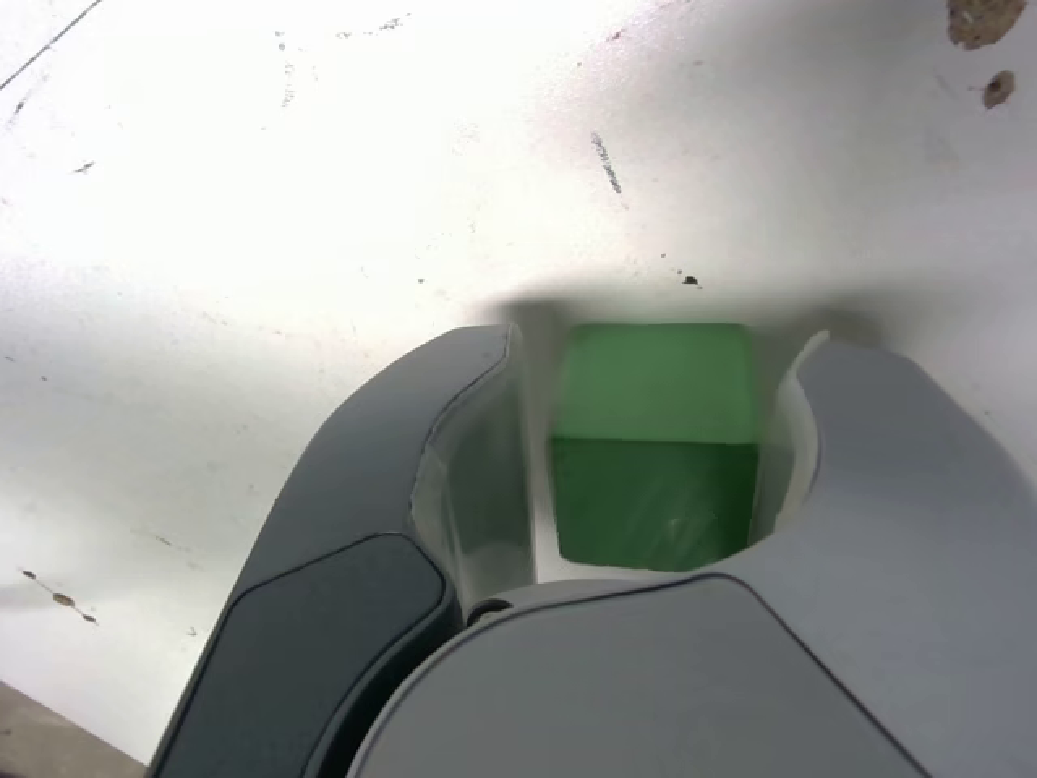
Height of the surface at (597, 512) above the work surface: 4.2 cm
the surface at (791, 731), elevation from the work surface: 10.3 cm
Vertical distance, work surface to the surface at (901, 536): 8.1 cm
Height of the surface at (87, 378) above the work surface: 0.0 cm
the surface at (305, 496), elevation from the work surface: 7.9 cm
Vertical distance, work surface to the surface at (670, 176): 0.0 cm
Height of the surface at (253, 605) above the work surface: 9.5 cm
